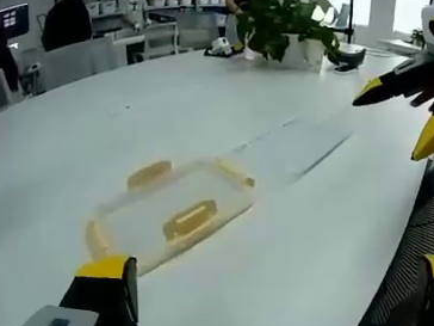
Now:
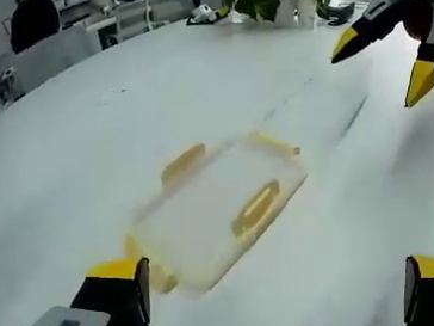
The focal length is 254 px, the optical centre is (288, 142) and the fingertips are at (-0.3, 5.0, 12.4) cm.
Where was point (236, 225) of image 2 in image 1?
[167, 229]
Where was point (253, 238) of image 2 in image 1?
[185, 245]
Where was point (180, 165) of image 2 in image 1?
[149, 175]
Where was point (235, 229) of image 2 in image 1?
[166, 233]
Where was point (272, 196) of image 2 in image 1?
[207, 213]
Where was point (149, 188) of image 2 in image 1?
[121, 190]
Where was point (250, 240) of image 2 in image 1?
[182, 246]
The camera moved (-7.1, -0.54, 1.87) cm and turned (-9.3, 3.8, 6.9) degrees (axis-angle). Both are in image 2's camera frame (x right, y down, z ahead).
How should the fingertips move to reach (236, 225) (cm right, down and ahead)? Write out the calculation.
Match in image 1: (167, 229)
Lens distortion: too large to triangulate
Depth by eye ≈ 18.2 cm
Right of the camera ≈ -3.9 cm
Down from the camera ≈ 6.3 cm
Offset = (right, down, depth) − fingertips = (-3.9, 6.3, 18.2) − (-0.3, 5.0, 12.4) = (-3.6, 1.3, 5.8) cm
Between the fingers? no
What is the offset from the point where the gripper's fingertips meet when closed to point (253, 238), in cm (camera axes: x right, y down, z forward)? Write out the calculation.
Match in image 1: (185, 245)
Lens distortion: too large to triangulate
Depth by eye ≈ 19.6 cm
Right of the camera ≈ -2.9 cm
Down from the camera ≈ 7.9 cm
Offset = (right, down, depth) − fingertips = (-2.9, 7.9, 19.6) − (-0.3, 5.0, 12.4) = (-2.6, 2.9, 7.2) cm
Between the fingers? no
